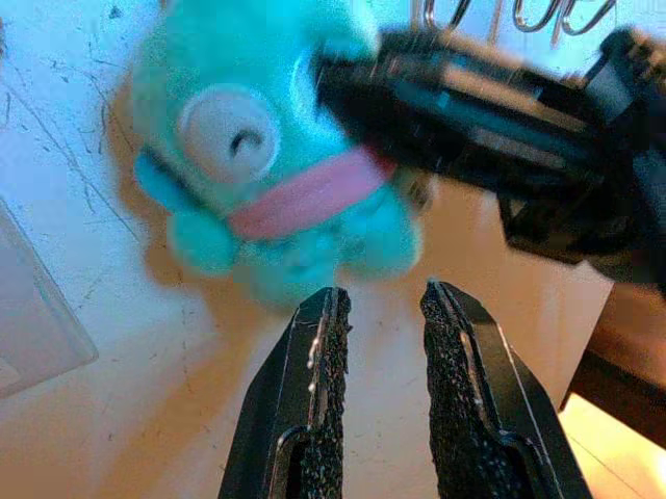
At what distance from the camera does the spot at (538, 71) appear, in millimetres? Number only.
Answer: 112
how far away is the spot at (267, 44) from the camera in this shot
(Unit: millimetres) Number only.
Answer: 98
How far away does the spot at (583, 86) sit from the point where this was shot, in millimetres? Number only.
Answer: 115
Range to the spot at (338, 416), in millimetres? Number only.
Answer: 85
